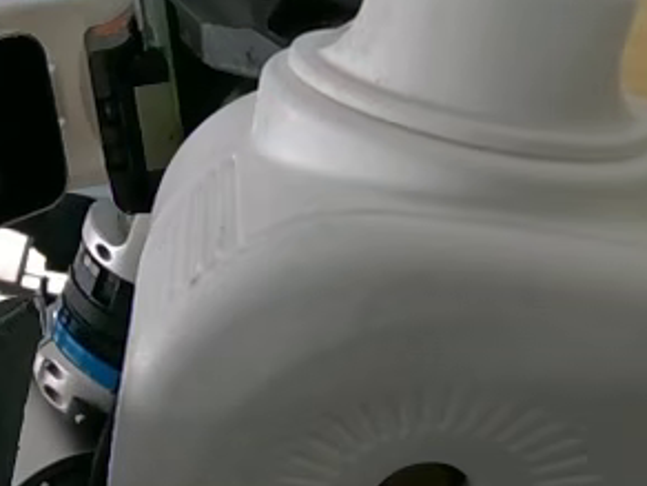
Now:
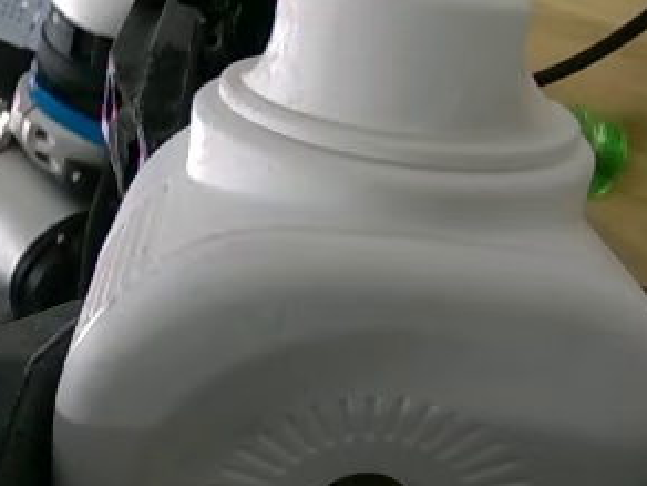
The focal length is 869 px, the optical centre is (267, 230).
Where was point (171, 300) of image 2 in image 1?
moved
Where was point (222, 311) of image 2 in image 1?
moved
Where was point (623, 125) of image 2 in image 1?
hidden
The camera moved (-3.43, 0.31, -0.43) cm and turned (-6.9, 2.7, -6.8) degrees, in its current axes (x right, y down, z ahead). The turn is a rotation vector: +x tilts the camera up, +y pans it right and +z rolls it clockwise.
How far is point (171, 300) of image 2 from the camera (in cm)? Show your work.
Match in image 1: it moved, so can't triangulate
Depth ≈ 6.7 cm
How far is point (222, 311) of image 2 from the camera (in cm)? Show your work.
Match in image 1: it moved, so can't triangulate
Depth ≈ 6.7 cm
